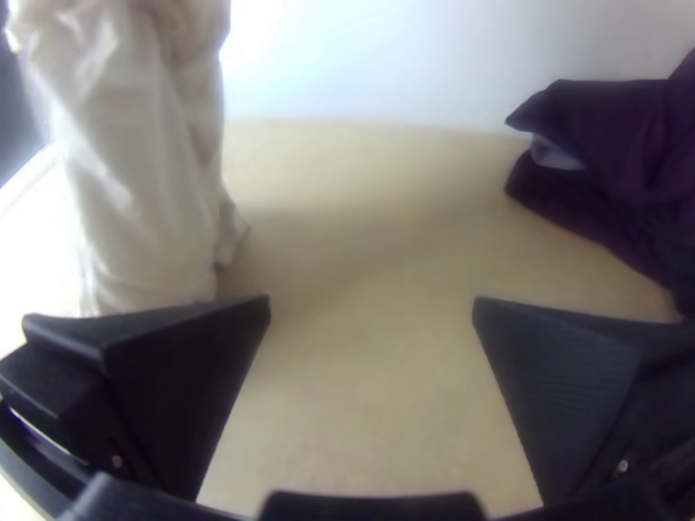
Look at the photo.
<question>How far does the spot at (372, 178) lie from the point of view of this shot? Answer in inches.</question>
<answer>14.8 in</answer>
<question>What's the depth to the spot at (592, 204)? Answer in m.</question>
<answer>0.253 m</answer>
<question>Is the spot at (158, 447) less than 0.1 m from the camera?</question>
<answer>yes</answer>
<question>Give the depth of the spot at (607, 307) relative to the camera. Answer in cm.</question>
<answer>22.0 cm</answer>
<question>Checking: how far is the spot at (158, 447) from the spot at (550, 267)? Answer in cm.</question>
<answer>30.5 cm</answer>
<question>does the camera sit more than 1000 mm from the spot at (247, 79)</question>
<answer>no</answer>
